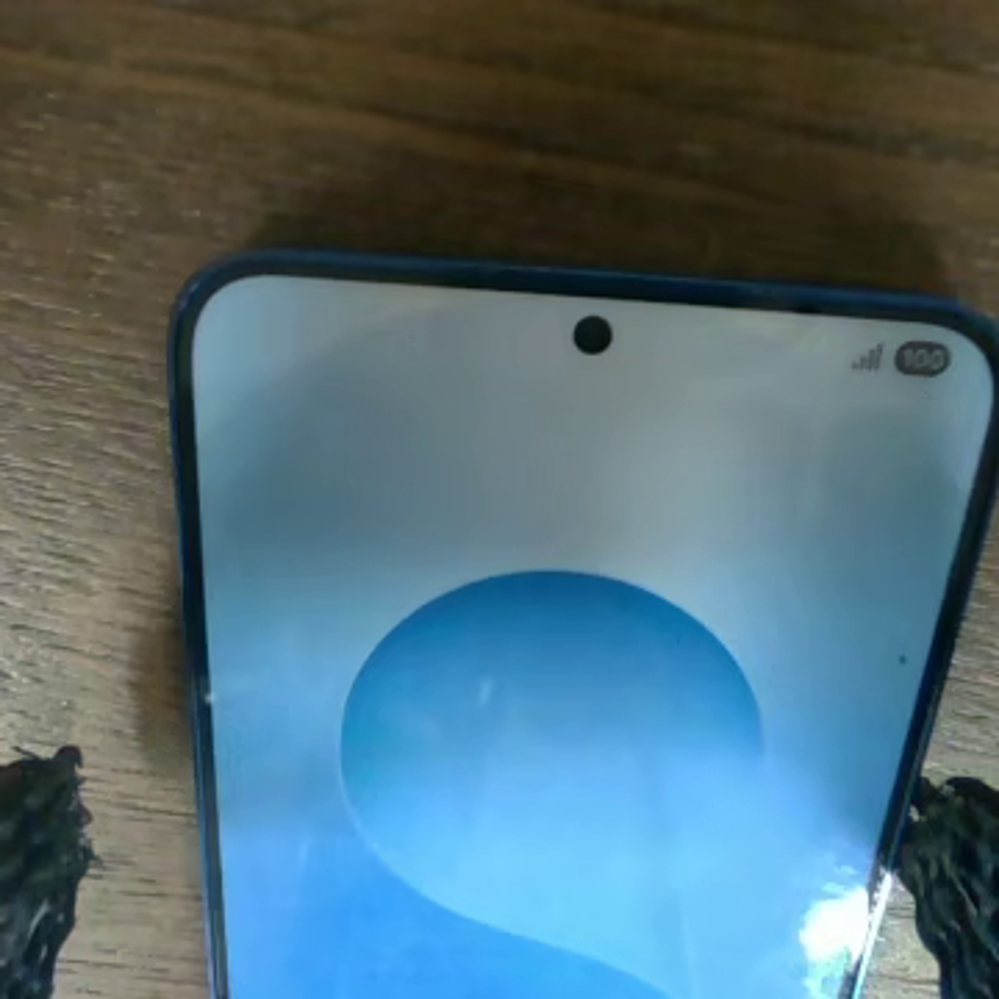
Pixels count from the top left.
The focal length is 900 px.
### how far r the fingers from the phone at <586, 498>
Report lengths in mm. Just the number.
36

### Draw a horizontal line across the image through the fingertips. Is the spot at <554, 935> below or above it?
below

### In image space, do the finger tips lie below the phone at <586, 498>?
yes

